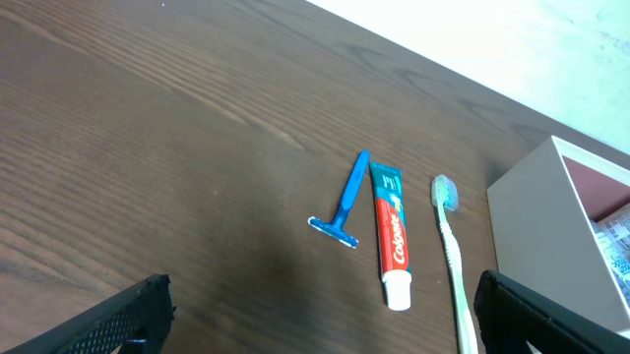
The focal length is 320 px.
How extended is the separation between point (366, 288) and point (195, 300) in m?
0.123

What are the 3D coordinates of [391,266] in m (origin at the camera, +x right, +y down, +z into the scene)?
(0.057, 0.069, 0.247)

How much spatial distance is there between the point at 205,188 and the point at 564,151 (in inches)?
13.44

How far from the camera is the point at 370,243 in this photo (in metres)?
0.272

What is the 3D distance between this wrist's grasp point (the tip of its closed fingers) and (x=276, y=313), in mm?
131

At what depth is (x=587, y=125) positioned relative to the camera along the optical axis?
58.8cm

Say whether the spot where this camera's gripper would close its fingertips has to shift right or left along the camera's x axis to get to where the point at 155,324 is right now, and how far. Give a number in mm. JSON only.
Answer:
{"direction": "left", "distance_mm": 43}

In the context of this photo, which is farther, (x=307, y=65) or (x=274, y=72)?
(x=307, y=65)

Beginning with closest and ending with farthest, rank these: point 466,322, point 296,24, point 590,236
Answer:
point 466,322, point 590,236, point 296,24

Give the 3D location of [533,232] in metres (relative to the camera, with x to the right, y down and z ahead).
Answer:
(0.188, 0.048, 0.277)

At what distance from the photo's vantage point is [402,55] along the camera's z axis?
0.535m

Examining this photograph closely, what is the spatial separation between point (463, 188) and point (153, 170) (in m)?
0.316

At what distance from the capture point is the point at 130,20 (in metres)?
0.354

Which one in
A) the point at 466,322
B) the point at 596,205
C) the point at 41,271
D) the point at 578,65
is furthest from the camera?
the point at 578,65

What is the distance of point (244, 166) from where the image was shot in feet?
0.913

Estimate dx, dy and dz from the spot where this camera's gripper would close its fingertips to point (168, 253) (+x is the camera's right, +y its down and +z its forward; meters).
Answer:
(-0.098, 0.017, 0.117)

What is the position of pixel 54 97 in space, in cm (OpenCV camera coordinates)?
(-21.4, -6.5, 25.8)

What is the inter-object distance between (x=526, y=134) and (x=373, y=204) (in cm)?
36.0

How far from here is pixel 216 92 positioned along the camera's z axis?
325mm

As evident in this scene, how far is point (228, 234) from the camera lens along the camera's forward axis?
0.235 metres

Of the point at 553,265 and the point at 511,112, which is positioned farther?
the point at 511,112

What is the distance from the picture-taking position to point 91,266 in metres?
0.191

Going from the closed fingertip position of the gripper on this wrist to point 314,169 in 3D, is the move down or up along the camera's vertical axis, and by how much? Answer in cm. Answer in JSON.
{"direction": "up", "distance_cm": 4.2}

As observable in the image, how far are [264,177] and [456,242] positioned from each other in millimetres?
187

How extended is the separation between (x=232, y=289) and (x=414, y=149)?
262mm

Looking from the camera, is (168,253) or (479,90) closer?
(168,253)

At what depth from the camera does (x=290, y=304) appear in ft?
0.714
